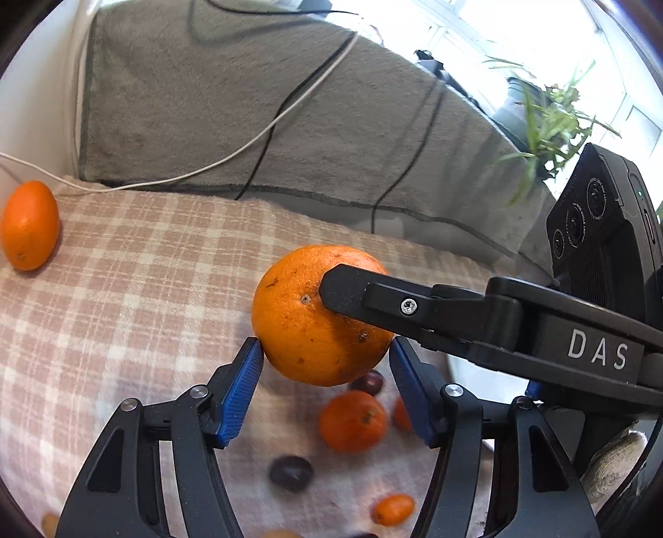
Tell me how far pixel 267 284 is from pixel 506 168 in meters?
0.345

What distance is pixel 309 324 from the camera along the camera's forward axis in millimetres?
103

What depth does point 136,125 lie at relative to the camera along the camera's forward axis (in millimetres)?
161

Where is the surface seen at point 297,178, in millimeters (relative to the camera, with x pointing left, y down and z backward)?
(30, -101, -250)

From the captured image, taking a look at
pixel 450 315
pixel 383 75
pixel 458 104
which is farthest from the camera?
pixel 458 104

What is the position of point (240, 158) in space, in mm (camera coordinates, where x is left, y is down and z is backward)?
(84, -114, -221)

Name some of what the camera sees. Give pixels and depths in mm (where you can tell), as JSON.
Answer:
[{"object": "checked cloth", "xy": [124, 290], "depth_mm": 138}, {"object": "kumquat", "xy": [393, 509]}, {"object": "mandarin", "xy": [352, 420], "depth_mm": 125}, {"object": "large orange", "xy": [298, 323], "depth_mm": 104}, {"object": "small orange", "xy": [29, 226]}]

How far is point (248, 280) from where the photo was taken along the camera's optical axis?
0.625 feet

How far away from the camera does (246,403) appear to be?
8.7 cm

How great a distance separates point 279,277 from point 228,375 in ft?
0.161

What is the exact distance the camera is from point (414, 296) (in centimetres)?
7.4

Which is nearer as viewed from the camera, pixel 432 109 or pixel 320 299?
pixel 320 299

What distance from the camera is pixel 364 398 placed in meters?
0.137

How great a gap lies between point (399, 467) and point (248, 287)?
0.177m

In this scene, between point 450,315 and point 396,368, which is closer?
point 450,315

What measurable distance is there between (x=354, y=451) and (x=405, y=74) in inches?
11.61

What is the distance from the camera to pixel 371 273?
0.090 meters

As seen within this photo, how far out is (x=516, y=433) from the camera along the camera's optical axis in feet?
0.153
